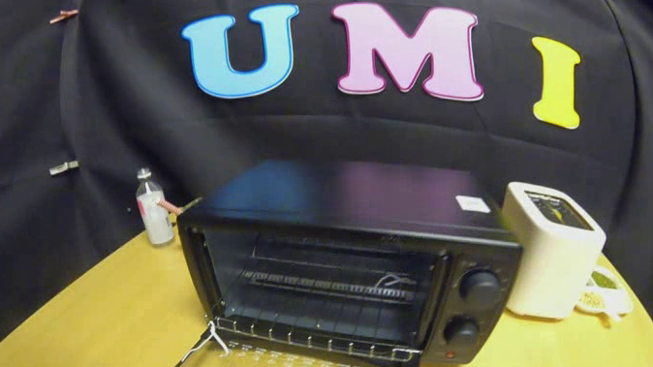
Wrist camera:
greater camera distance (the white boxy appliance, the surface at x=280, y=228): the white boxy appliance
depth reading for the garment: not in this picture
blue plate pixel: not in frame
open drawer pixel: can't see any open drawer
